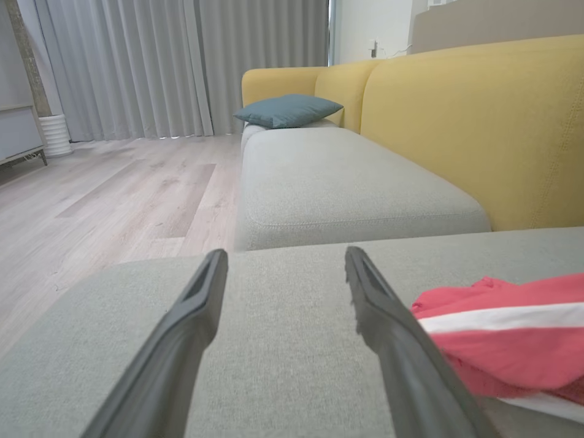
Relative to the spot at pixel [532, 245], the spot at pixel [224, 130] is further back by 3.2 m.
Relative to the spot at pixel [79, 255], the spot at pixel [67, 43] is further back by 1.9 m.
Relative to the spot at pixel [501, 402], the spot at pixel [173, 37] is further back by 3.0 m.
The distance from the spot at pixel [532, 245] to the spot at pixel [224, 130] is 3.6 m.
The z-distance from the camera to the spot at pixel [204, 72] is 3.3 m.
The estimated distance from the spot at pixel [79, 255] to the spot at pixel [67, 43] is 3.2 m.
